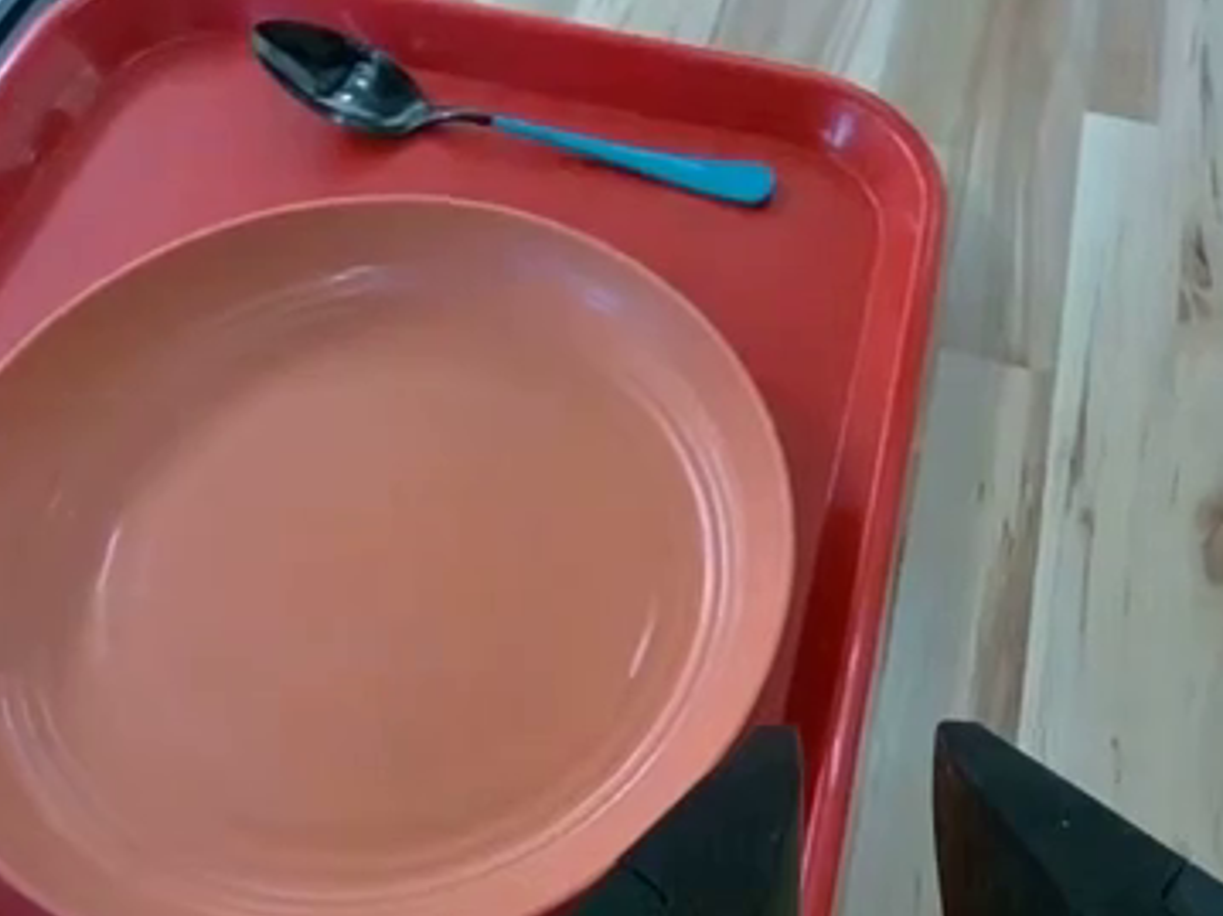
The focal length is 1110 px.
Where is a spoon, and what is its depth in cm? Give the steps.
Position in the image: (335, 69)
Opposite edges: (257, 53), (739, 204)
Span in pixels = √((739 - 257)² + (204 - 53)²) = 505 px
Real span ≈ 18.5 cm
Depth = focal length · real span / span in pixels = 1110 · 18.5 / 505 = 40.7 cm
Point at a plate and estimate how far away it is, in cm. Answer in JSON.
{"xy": [342, 570], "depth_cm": 34.1}
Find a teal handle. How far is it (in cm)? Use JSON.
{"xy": [737, 182], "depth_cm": 42.6}
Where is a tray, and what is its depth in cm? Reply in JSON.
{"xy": [131, 137], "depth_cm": 41.8}
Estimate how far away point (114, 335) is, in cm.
34.3
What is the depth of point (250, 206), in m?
0.407
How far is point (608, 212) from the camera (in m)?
0.419
